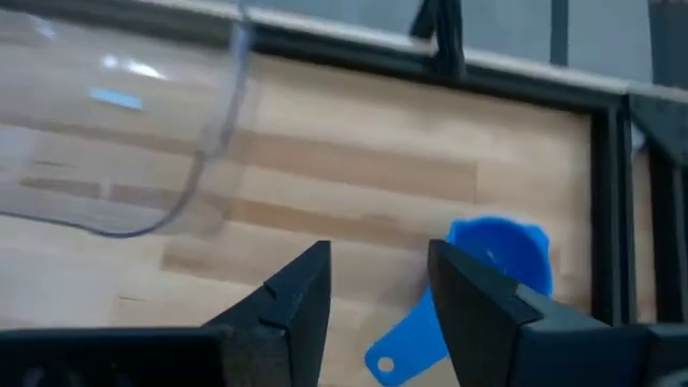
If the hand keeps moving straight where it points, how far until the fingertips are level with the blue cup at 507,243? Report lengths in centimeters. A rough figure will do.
11 centimeters
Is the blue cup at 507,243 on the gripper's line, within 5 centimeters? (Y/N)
N
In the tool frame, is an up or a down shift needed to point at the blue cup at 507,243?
down
